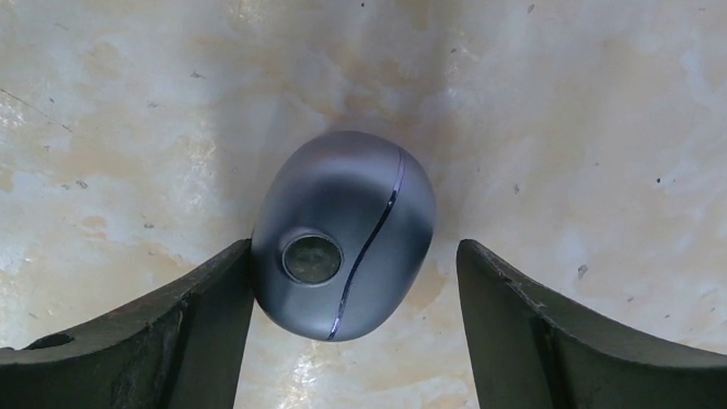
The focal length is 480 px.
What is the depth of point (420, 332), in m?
0.174
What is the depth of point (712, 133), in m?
0.149
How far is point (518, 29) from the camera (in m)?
0.130
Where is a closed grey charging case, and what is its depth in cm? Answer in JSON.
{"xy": [345, 233], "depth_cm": 11.8}
